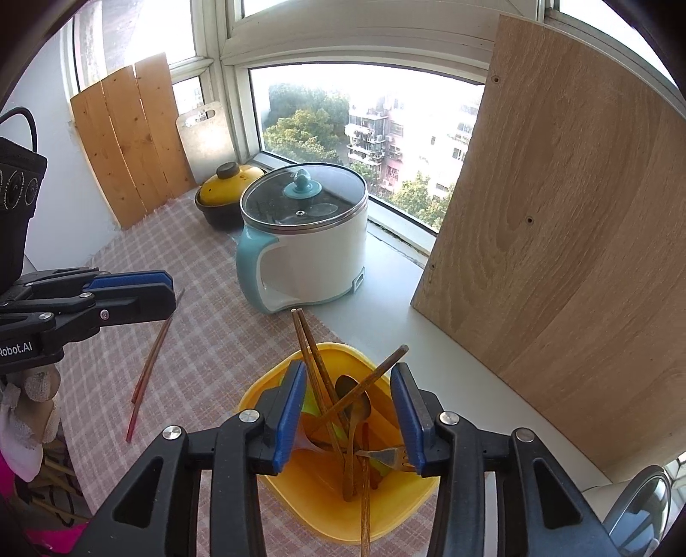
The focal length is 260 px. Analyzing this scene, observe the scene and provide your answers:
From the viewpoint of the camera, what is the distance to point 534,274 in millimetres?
226

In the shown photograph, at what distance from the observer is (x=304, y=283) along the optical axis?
0.342 m

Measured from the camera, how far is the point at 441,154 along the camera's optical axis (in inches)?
13.79

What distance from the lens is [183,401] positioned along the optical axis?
0.295 m

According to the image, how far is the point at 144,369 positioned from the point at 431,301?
0.449m

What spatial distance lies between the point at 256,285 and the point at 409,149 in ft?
1.087

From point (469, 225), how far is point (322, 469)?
12.54 inches

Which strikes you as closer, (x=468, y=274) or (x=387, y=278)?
(x=468, y=274)

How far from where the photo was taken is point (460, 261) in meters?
0.294

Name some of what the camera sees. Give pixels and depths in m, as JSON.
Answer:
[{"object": "yellow utensil holder", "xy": [326, 497], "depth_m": 0.201}, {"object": "large wooden board", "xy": [570, 257], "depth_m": 0.185}, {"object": "yellow-lidded clay pot", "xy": [227, 193], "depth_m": 0.441}, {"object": "fork", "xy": [386, 456], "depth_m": 0.188}, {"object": "spoon", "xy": [358, 407], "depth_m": 0.208}]

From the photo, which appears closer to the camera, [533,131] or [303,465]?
[533,131]

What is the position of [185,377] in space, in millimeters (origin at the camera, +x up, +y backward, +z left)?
(-114, -316, 229)

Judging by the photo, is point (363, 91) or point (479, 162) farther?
point (363, 91)

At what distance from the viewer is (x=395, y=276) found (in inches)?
16.95

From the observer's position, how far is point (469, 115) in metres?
0.269

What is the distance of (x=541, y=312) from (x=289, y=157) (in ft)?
2.256

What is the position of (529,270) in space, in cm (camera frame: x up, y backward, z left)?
(2.9, -22.9, -19.5)

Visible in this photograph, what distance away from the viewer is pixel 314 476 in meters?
0.239
